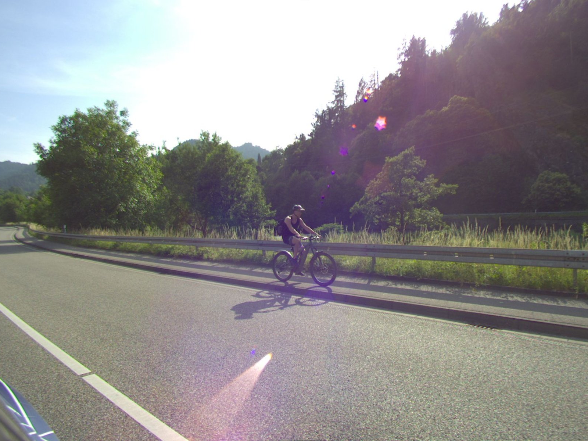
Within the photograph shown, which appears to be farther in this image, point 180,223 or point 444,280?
point 180,223

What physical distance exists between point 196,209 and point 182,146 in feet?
33.2

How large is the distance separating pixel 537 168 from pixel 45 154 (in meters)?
83.6

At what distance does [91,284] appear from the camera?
9.73 m

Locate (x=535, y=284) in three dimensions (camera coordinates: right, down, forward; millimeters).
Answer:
(4344, 1110, 6429)

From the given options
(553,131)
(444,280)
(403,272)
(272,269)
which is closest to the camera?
(444,280)

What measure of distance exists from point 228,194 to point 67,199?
14973 millimetres

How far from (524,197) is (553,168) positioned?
301 inches

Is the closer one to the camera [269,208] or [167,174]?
[269,208]

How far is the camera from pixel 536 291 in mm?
6259

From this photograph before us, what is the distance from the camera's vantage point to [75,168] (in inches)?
1163

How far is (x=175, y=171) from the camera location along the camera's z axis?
44763 mm

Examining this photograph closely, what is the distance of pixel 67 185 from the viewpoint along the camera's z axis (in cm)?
3103

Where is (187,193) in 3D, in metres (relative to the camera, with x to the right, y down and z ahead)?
(-13.22, -3.32, 46.12)

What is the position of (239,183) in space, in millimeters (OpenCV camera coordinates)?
(-6184, -4075, 41683)

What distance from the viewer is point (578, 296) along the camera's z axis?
19.3 ft

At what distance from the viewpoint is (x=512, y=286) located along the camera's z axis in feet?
21.6

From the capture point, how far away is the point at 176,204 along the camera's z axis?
153ft

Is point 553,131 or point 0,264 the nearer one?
point 0,264

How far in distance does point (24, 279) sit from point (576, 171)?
85.7 meters

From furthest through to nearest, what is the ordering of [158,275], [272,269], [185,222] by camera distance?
[185,222], [158,275], [272,269]

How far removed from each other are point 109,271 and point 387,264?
32.5 ft

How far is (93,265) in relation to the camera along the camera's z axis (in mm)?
15569
